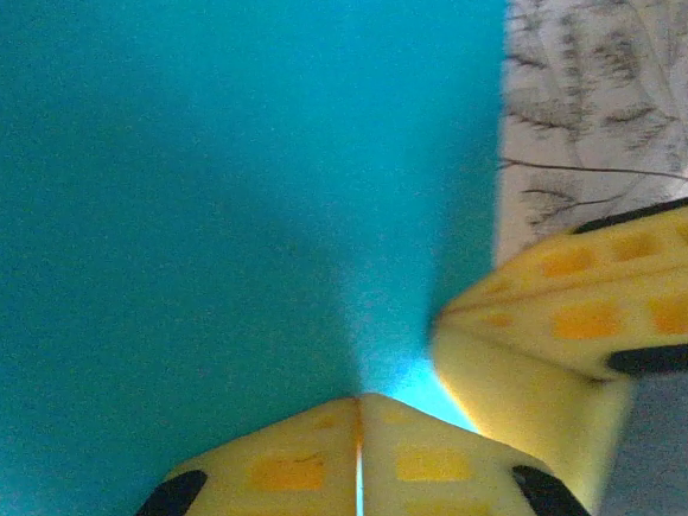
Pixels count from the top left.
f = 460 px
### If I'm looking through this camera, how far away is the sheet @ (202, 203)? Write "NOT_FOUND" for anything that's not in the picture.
6.1 cm

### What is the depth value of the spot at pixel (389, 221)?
7.9 cm

